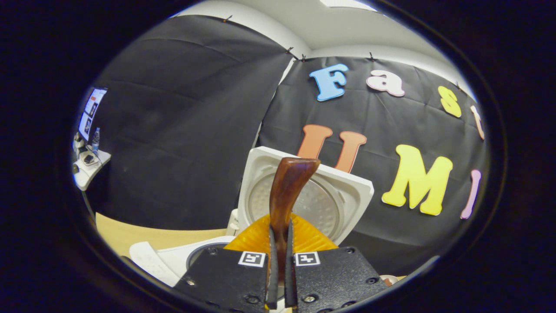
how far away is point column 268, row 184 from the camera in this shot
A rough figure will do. 28 cm
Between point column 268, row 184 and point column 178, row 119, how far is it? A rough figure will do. 74 cm
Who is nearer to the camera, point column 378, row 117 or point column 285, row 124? point column 378, row 117
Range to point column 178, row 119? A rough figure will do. 63 cm
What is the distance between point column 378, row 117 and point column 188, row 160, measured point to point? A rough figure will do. 107 cm
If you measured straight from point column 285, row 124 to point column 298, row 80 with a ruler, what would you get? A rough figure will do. 41 cm
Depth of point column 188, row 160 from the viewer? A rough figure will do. 71 cm
